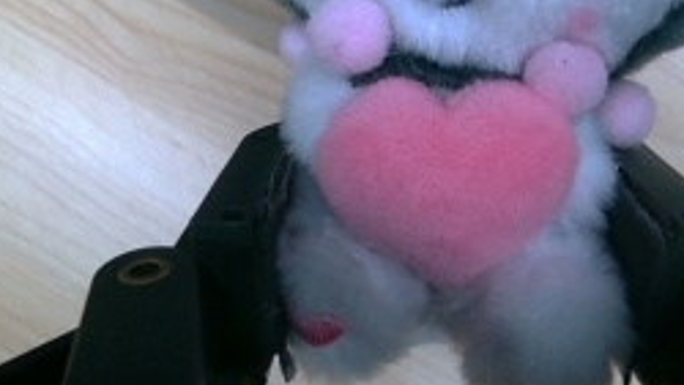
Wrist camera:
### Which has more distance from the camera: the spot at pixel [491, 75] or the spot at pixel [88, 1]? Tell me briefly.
Farther: the spot at pixel [88, 1]

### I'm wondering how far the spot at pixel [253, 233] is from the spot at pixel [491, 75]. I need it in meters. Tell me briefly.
They're about 0.035 m apart.

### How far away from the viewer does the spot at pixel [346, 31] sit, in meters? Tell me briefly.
The spot at pixel [346, 31] sits about 0.070 m away.

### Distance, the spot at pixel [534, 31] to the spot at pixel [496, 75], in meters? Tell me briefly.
Best guess: 0.007 m.

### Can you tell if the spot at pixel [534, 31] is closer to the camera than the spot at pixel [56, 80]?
Yes

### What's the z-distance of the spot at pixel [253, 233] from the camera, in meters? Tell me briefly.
Close to 0.073 m.

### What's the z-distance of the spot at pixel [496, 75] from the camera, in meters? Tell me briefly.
0.072 m from the camera.

